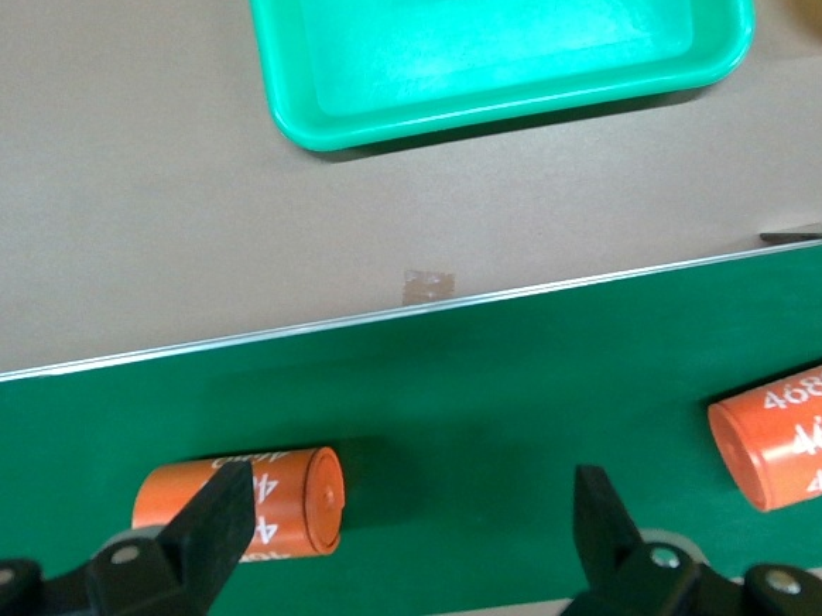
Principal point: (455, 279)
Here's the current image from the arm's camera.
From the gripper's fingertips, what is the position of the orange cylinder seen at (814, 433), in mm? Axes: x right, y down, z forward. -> 157, 3, 56
